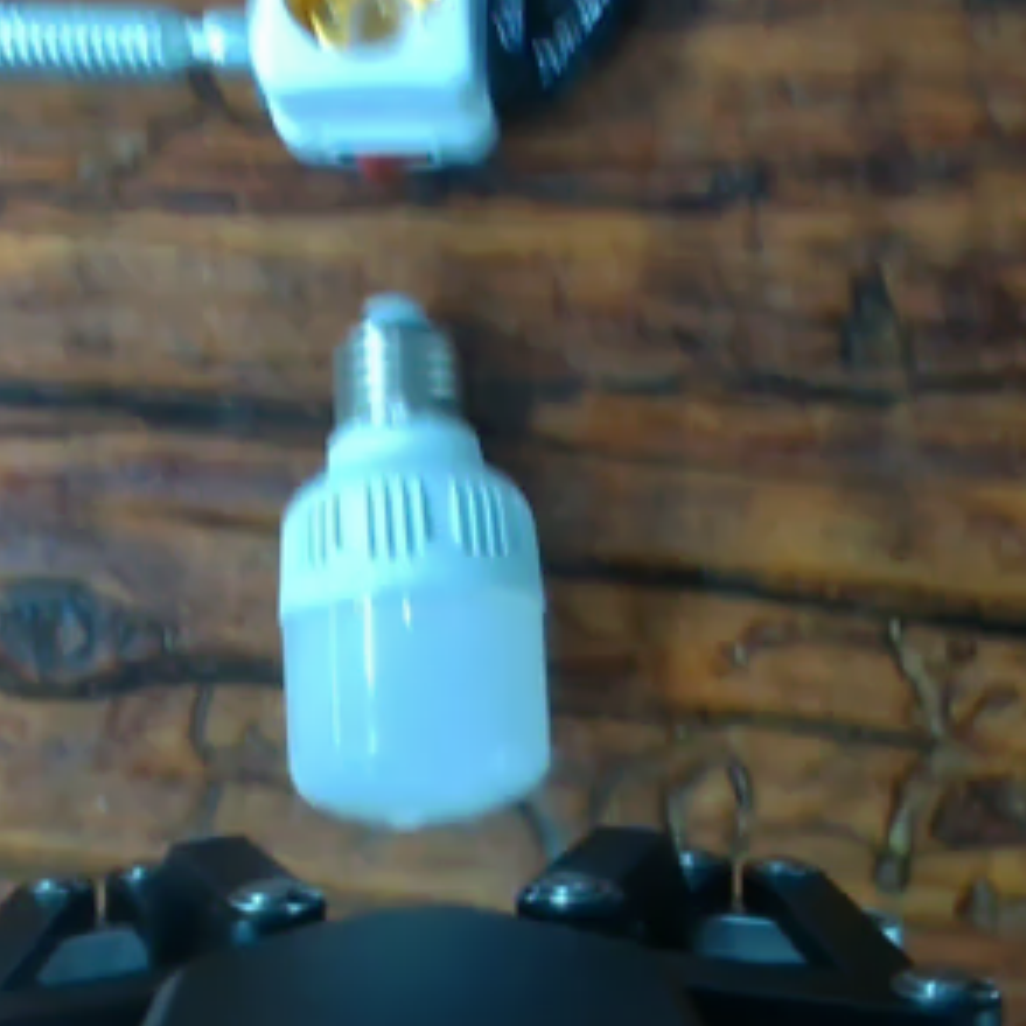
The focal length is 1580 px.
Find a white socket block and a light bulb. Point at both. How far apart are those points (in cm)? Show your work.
White socket block: pixel (390, 99), depth: about 28.7 cm
Light bulb: pixel (407, 541), depth: about 28.1 cm
Offset across the image: about 8.0 cm
Depth offset = 28.7 - 28.1 = 0.6 cm
Total distance = sqrt(offset across the image^2 + depth offset^2) = sqrt(8.0^2 + 0.6^2) = 8.0 cm
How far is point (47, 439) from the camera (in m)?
0.334
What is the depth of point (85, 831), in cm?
33.3
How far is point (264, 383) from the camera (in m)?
0.330
